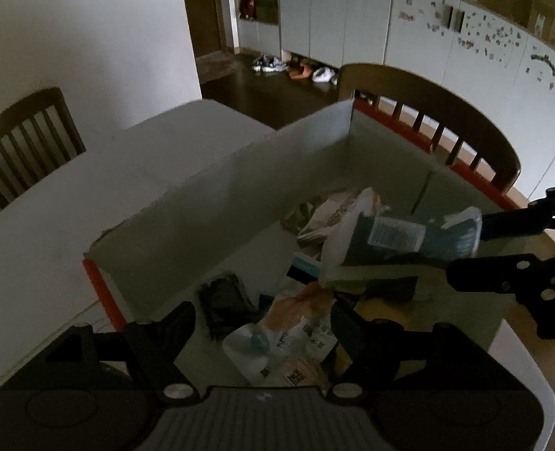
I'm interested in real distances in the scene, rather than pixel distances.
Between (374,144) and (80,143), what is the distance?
1.047 metres

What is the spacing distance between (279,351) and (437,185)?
0.205 metres

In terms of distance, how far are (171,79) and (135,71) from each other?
169 millimetres

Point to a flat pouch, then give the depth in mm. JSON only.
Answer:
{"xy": [286, 347], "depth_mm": 186}

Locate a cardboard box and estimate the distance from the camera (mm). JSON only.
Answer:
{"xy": [197, 197], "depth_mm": 227}

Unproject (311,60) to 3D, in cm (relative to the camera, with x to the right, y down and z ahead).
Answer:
(29.6, -140.3, 216.0)

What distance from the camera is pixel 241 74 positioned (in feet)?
7.265

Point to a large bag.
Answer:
(401, 243)

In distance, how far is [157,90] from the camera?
1020 mm

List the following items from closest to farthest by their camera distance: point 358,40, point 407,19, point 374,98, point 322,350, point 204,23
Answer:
1. point 322,350
2. point 374,98
3. point 407,19
4. point 358,40
5. point 204,23

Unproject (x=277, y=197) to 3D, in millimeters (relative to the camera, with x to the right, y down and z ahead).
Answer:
(0, -28, 296)

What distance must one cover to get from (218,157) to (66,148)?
0.871m

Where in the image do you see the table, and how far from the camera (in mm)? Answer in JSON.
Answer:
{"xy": [36, 251], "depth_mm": 301}

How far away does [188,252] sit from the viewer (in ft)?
0.823

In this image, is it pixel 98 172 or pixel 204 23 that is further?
pixel 204 23

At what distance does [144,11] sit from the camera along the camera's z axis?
0.752m

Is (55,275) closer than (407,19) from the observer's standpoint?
Yes

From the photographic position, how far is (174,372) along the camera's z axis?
0.066 meters

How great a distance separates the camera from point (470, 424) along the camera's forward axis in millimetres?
38

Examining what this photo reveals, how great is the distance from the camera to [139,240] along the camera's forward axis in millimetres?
204

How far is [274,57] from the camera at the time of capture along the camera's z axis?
7.615ft
